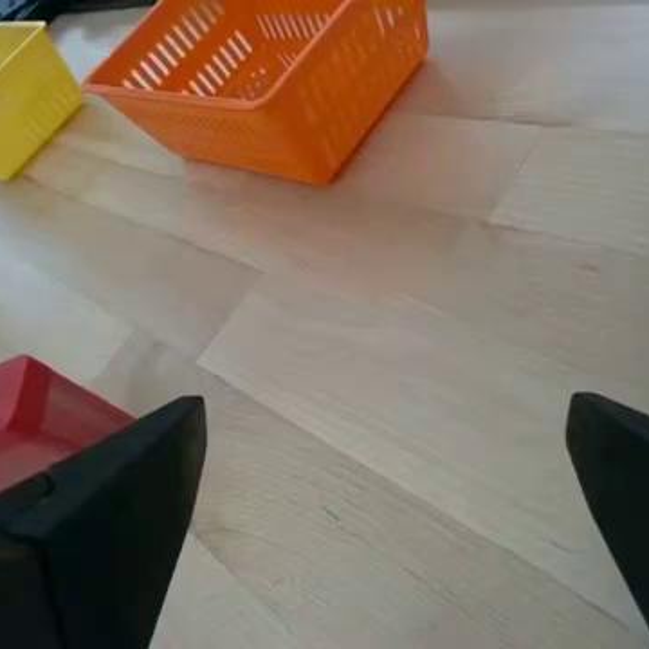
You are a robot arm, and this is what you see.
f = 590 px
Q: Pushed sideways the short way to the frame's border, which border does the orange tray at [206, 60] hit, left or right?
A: left
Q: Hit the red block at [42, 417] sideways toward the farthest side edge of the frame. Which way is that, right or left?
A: right
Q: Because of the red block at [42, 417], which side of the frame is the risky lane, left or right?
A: left
